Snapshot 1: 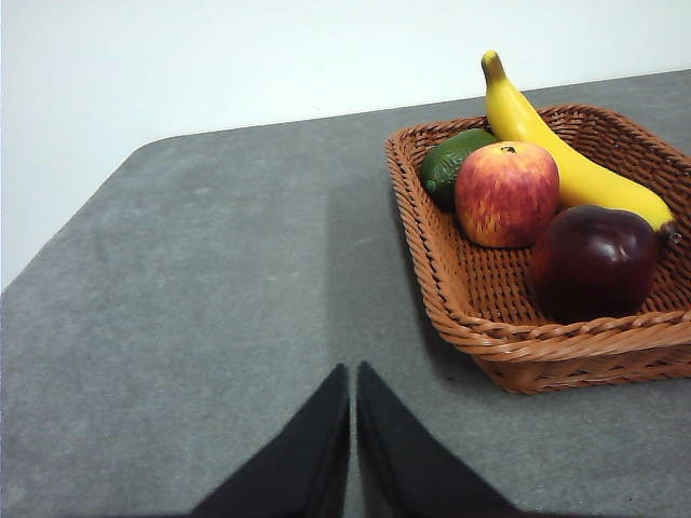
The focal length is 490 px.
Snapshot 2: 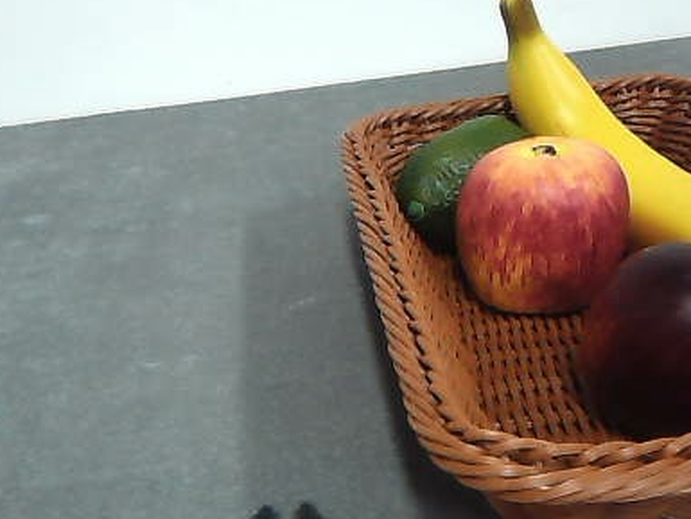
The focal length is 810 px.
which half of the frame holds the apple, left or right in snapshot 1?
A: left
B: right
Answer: B
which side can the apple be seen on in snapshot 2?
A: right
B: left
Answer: A
